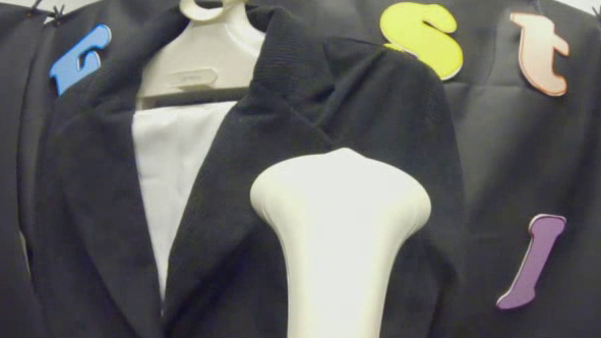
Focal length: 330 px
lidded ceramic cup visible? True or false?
False.

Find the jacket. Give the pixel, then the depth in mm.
100,257, 206 millimetres

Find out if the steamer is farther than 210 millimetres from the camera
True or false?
False.

